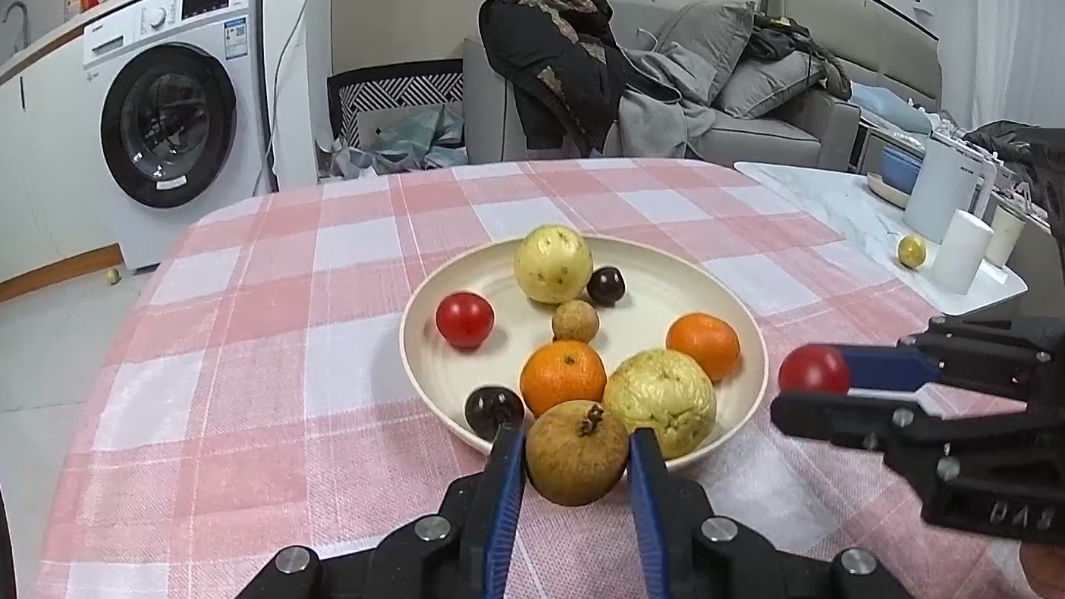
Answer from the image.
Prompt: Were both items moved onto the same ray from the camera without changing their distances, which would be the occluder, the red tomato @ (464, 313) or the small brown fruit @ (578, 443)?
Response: the small brown fruit

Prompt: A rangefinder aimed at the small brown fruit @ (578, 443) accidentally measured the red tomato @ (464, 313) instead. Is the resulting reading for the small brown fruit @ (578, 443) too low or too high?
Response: too high

